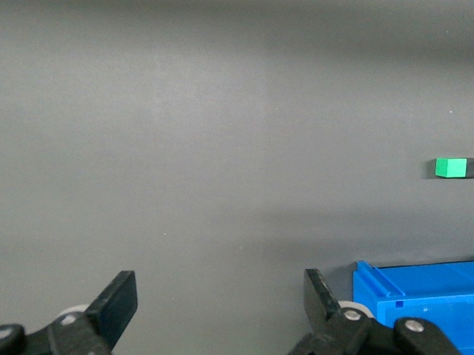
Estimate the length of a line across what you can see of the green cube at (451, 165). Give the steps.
Real size ≈ 3.7 cm
Edges: (451, 158), (451, 177)
Size in pixels = 177 - 158 = 19 px
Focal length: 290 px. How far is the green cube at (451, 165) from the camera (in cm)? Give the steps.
Distance = focal length × real size / size in pixels = 290 × 3.7 / 19 = 56.5 cm
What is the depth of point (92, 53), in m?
0.538
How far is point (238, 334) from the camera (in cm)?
62.7
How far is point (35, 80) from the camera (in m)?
0.545
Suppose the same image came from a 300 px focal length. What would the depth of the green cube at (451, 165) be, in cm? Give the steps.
Distance = focal length × real size / size in pixels = 300 × 3.7 / 19 = 58.4 cm
